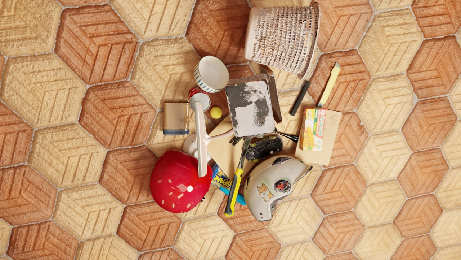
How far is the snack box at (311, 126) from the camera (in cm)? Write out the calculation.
Edges: (315, 107), (310, 150)
Real size ≈ 15.6 cm
Size in the image = √((315 − 310)² + (150 − 107)²) = 43 px
Focal length ≈ 330 px
Distance from the camera = focal length × real size ÷ size in the image = 330 × 15.6 ÷ 43 = 119.7 cm
